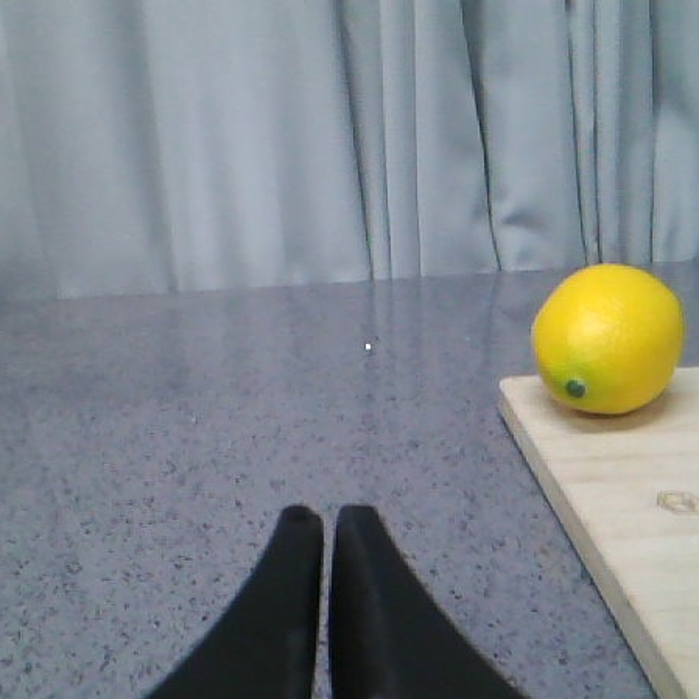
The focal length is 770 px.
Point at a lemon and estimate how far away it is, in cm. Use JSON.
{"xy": [607, 338], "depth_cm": 33.9}
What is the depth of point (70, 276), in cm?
73.4
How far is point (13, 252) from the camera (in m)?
0.72
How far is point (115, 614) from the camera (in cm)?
27.9
